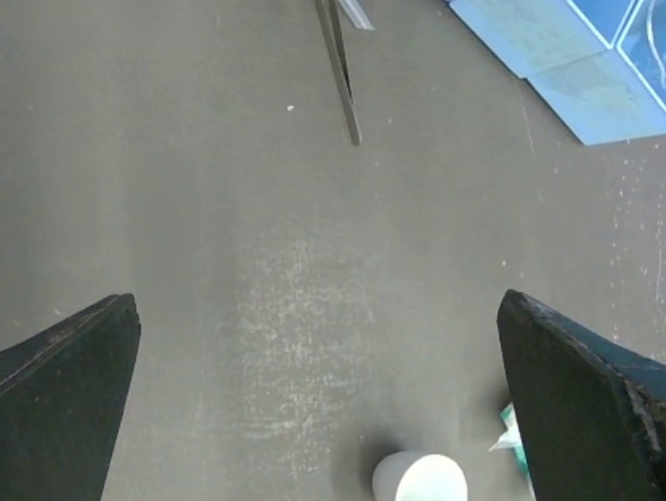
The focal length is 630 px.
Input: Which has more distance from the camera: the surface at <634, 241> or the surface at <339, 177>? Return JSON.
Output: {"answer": "surface at <634, 241>"}
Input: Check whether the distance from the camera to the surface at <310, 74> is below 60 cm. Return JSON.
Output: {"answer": true}
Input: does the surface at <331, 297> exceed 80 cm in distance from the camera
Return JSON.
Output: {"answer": false}
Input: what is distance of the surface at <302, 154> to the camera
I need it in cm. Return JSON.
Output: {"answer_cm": 34.0}
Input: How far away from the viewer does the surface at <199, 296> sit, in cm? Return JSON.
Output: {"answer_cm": 31.2}
